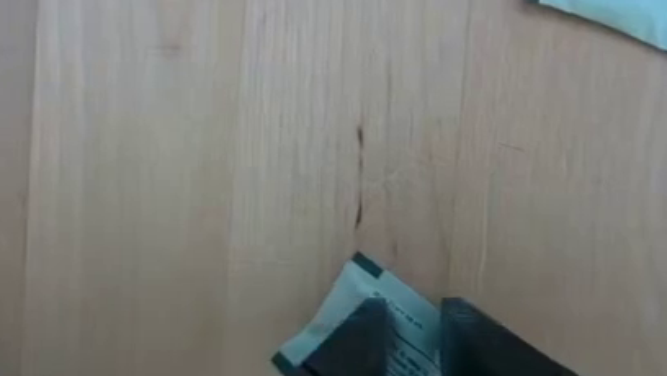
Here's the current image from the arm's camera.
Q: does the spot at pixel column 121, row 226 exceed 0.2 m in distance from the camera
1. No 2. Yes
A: 1. No
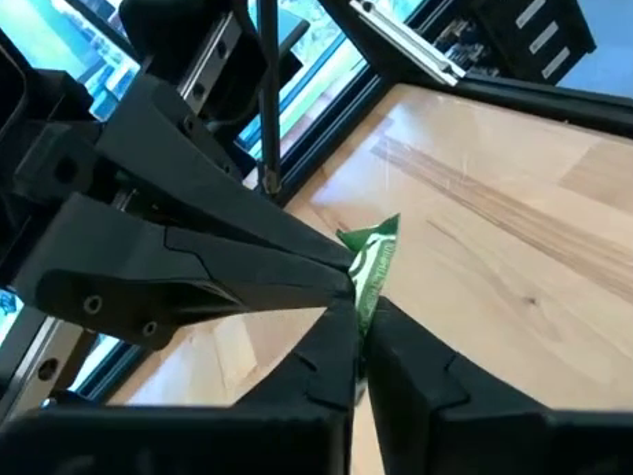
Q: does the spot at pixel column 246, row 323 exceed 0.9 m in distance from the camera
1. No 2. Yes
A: 1. No
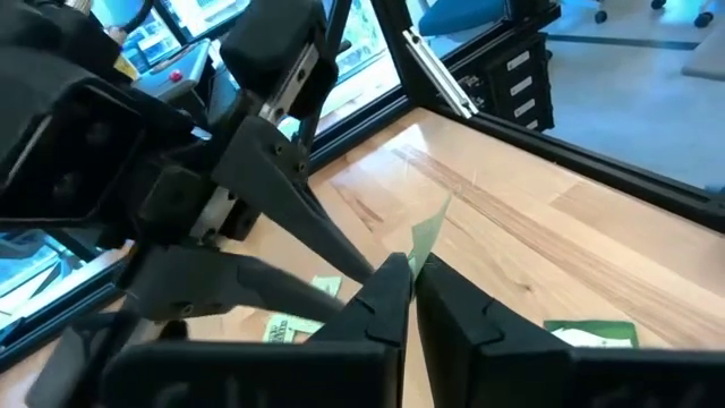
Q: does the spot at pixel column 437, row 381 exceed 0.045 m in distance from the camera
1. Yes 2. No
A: 1. Yes
